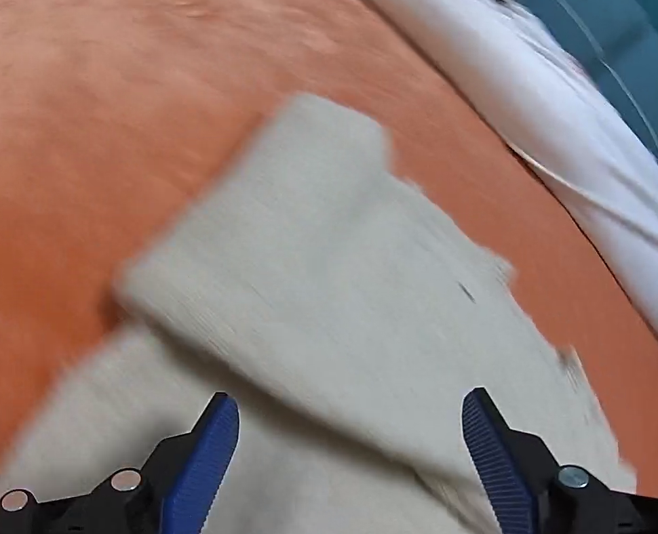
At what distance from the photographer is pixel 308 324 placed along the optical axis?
20.0cm

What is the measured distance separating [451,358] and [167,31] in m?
0.320

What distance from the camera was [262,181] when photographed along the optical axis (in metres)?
0.231

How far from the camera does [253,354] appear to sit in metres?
0.173

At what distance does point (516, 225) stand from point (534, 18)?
1.216 metres

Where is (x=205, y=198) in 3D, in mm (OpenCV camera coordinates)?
(-64, -36, 209)

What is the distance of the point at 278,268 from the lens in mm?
205

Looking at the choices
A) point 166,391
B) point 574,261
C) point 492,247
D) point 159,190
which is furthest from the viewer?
point 574,261

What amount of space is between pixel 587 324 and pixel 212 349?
1.915 ft

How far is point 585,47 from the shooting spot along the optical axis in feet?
4.192

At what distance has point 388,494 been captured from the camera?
0.196 m

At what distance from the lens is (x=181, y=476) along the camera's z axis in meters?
0.075

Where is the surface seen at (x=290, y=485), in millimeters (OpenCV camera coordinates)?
(-18, 98, 169)

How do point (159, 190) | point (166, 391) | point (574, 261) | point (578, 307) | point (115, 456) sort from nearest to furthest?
point (115, 456)
point (166, 391)
point (159, 190)
point (578, 307)
point (574, 261)

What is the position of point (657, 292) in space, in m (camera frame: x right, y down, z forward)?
(0.957, 0.061, 0.942)

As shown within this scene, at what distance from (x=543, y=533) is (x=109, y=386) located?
0.504 feet

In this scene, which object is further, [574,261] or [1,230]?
[574,261]

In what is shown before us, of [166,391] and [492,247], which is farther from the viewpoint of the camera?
[492,247]

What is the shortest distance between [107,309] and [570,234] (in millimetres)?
819

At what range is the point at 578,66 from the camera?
1.271 m

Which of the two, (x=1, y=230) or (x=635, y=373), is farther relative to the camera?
(x=635, y=373)

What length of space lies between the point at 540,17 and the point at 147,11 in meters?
1.599

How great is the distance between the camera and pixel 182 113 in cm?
24.2
